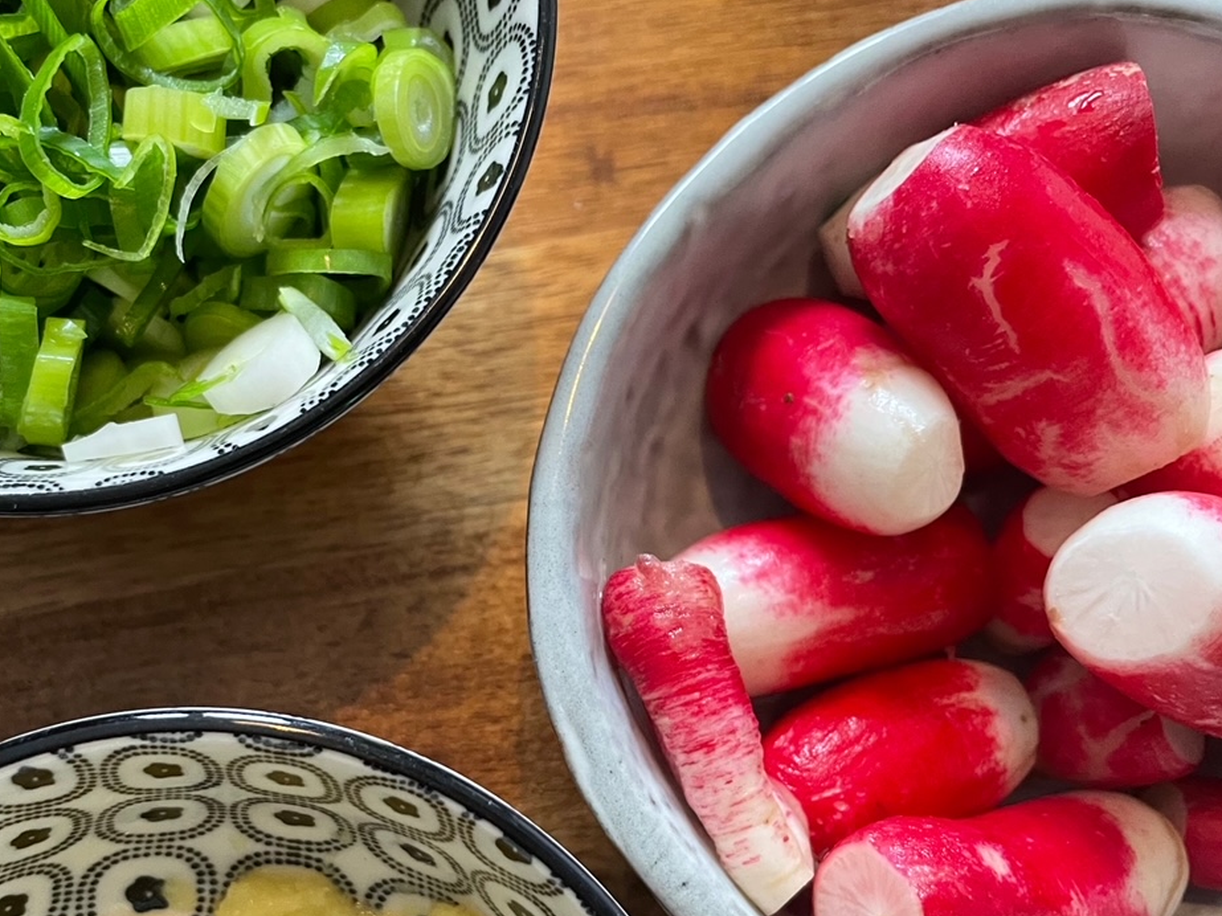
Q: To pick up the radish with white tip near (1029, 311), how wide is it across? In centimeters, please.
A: 2.6 centimeters
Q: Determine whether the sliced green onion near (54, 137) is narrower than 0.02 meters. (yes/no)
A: yes
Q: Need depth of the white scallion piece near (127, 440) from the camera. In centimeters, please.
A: 22.2 centimeters
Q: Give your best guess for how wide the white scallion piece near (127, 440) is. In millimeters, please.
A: 4 millimeters
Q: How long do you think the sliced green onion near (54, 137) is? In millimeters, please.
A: 18 millimeters
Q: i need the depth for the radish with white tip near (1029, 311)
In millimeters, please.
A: 216 millimeters
